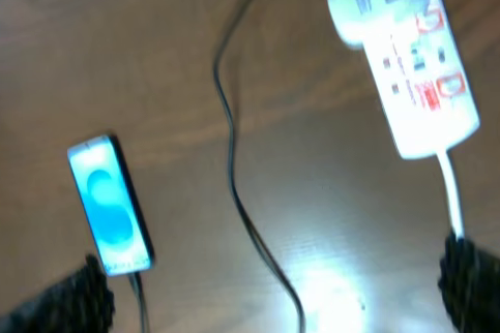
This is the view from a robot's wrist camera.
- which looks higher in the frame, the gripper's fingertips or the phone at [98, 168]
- the phone at [98, 168]
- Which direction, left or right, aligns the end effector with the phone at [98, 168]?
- left
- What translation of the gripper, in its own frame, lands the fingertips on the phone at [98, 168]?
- left by 19.6 cm, down by 10.7 cm, forward by 28.2 cm
